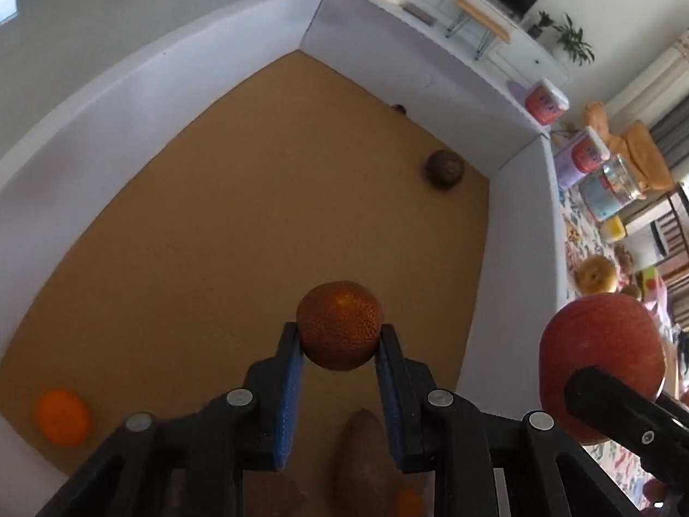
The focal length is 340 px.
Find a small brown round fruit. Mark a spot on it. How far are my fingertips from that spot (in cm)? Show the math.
Where the fingertips would meet: pixel (335, 335), depth ≈ 13.1 cm
Small brown round fruit: pixel (445, 167), depth ≈ 31.6 cm
Ahead = object depth - fingertip depth = 31.6 - 13.1 = 18.5 cm
Right of the fingertips ≈ 10.8 cm
Down from the fingertips ≈ -11.4 cm
Straight-line distance = √(ahead² + right² + down²) = √(18.5² + 10.8² + (-11.4)²) = 24.3 cm
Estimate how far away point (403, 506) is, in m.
0.17
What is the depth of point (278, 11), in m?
0.24
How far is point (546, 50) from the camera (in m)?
2.00
